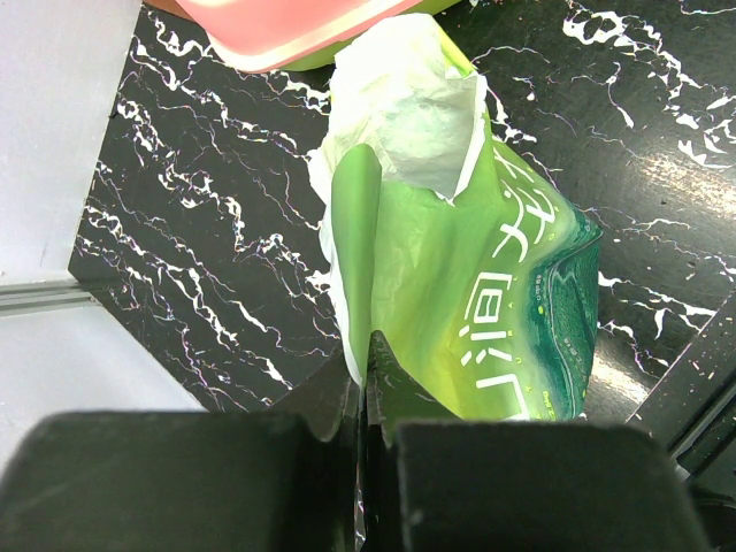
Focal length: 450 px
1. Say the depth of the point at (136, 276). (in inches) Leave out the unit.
24.0
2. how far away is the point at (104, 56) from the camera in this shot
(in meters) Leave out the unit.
0.567
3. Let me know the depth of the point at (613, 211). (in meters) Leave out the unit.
0.340
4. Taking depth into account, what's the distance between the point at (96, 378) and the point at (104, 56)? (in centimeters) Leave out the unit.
41.7
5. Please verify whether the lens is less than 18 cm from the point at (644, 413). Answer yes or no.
No
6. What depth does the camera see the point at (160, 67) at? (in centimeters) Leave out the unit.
55.7
